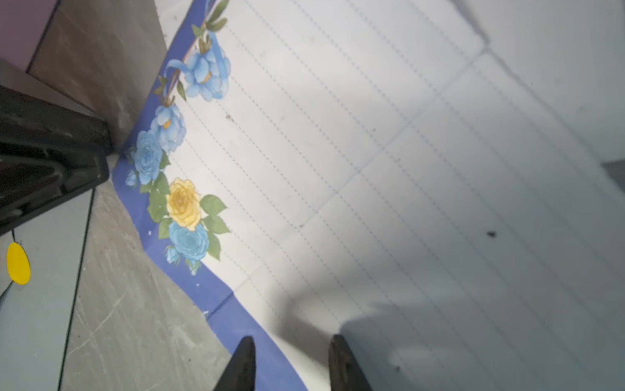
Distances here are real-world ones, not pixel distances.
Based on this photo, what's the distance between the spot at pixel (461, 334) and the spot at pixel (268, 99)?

9.1 cm.

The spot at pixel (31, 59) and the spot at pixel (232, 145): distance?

13.5 cm.

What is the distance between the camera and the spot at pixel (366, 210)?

9.0 cm.

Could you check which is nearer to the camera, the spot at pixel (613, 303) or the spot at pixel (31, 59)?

The spot at pixel (613, 303).

